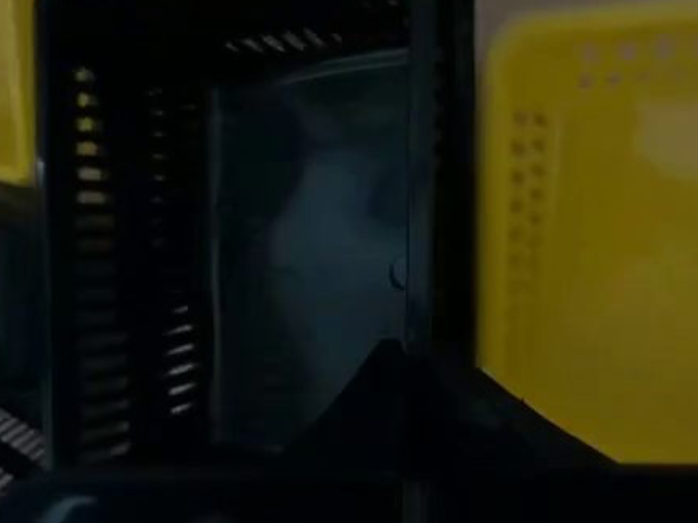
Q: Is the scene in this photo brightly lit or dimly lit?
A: Dimly lit
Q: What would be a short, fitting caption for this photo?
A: Dark and yellow plastic baskets in dim light
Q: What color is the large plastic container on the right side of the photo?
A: Yellow
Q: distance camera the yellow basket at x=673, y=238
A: 15.3 centimeters
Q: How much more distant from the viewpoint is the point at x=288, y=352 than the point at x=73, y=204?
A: 2.4 centimeters
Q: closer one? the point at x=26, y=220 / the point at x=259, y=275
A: the point at x=259, y=275
